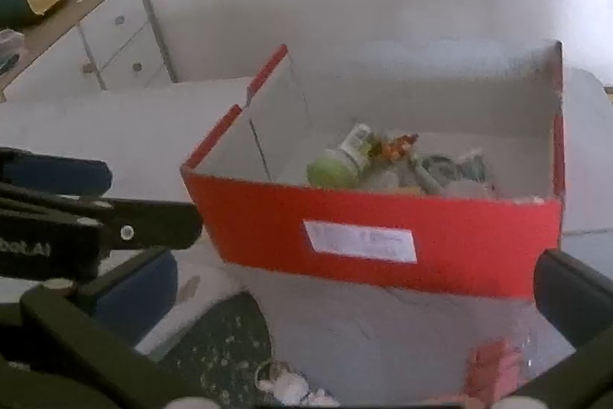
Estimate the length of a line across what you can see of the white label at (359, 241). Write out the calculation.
True span: about 7.7 cm
Edge pixels: (306, 236), (415, 247)
Apparent span = sqrt((415 - 306)^2 + (247 - 236)^2) = 110 px
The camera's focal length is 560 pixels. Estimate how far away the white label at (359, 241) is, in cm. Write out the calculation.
Depth = focal length * true span / apparent span = 560 * 7.7 / 110 = 39.2 cm
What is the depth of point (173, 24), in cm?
137.7
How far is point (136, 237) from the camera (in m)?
0.18
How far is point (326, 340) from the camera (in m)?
0.37
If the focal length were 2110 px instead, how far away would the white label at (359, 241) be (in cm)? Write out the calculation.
Depth = focal length * true span / apparent span = 2110 * 7.7 / 110 = 147.7 cm
